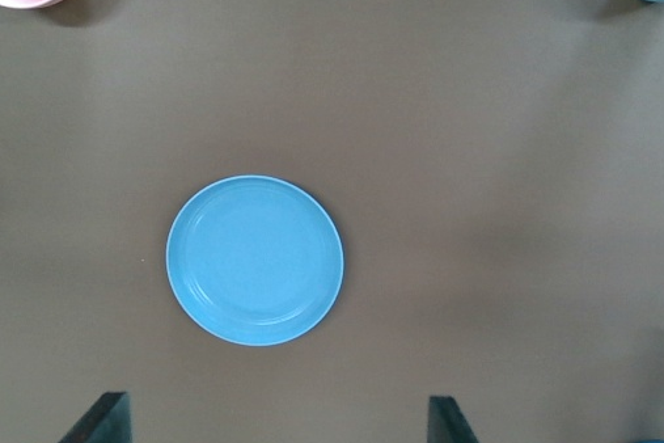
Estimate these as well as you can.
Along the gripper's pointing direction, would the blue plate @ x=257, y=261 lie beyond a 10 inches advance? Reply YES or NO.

YES

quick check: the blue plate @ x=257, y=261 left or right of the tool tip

left

